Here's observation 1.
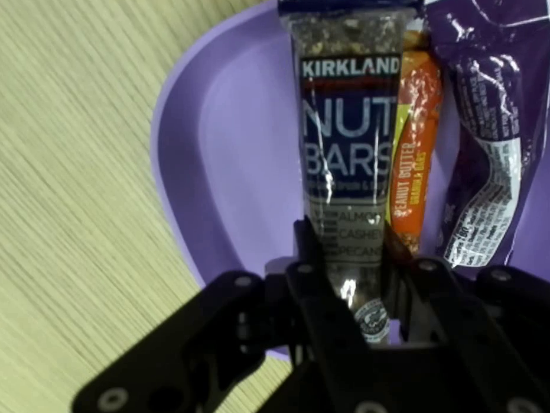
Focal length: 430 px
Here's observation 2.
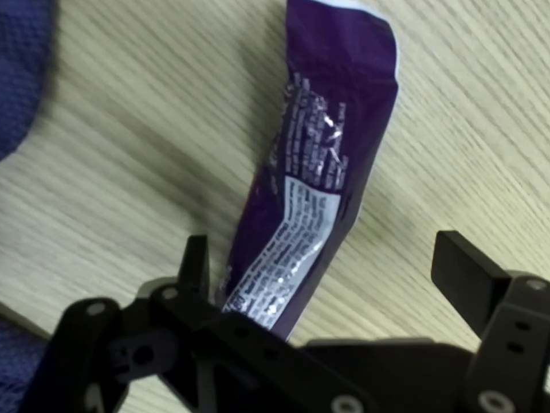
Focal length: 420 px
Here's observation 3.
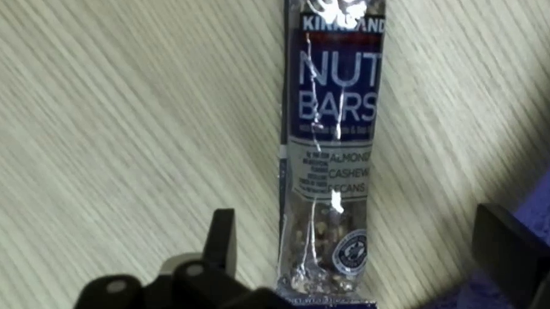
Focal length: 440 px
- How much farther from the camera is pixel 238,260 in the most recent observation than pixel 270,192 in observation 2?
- 4.7 cm
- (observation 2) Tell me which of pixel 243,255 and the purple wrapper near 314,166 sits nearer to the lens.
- the purple wrapper near 314,166
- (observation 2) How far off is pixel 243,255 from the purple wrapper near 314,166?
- 4.6 cm
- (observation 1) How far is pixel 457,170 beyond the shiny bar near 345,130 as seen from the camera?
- 7.7 cm
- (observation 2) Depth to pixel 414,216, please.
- 18.8 cm
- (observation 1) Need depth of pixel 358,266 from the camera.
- 14.9 cm
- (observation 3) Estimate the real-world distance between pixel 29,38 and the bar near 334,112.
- 12.5 cm
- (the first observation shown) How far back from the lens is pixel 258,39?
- 18.5 cm
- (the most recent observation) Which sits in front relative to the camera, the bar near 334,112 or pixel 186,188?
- the bar near 334,112
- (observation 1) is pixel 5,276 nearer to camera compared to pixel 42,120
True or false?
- false
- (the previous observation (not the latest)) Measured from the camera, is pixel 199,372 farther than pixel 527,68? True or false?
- false
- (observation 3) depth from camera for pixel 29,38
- 17.8 cm
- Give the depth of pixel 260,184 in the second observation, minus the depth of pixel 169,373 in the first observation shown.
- 7.3 cm
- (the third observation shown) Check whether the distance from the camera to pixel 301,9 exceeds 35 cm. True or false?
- false
